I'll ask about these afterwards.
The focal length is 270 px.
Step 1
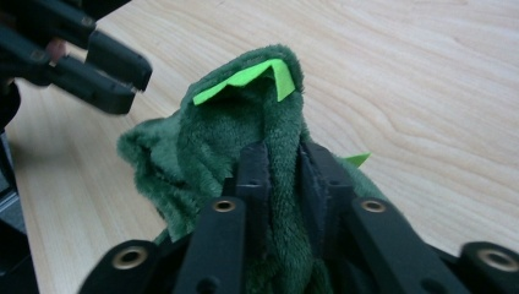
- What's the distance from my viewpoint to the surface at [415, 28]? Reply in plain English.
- Approximately 23.9 cm.
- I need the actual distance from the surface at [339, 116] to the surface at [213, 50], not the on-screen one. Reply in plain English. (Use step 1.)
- 16.7 cm
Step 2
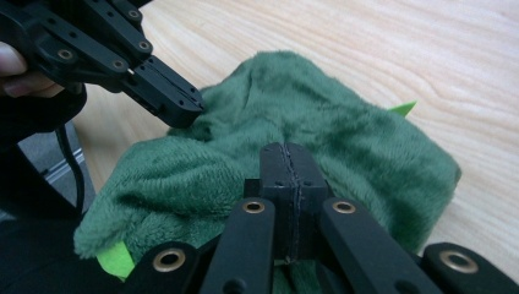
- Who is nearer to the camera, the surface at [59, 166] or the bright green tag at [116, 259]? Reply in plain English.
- The bright green tag at [116, 259] is nearer the lens.
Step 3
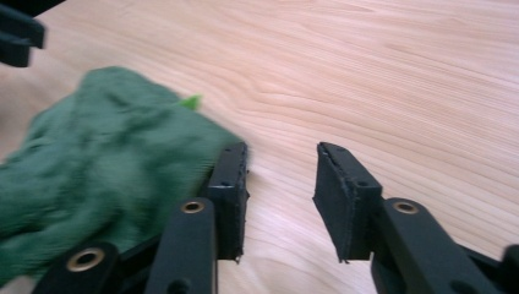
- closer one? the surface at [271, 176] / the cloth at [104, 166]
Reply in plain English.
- The cloth at [104, 166] is closest.
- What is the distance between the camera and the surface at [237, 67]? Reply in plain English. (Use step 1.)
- The surface at [237, 67] sits about 11.0 cm away.
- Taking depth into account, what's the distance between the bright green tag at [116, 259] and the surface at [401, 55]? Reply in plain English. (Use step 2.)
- My estimate is 24.8 cm.
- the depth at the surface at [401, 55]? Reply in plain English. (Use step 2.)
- It's 22.7 cm away.
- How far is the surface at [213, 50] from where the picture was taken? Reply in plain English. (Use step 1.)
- Looks like 29.4 cm.
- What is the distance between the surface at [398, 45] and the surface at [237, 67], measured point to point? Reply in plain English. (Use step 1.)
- About 18.9 cm, straight-line.
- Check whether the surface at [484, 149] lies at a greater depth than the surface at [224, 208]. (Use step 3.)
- yes
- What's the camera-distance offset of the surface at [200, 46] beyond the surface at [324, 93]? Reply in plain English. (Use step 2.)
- Depth difference is 18.1 cm.
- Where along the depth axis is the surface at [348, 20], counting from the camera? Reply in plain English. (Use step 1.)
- That's 26.9 cm.
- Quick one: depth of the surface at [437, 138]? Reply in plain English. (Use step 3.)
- It's about 18.0 cm away.
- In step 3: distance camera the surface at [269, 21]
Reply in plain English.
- Maybe 30.7 cm.
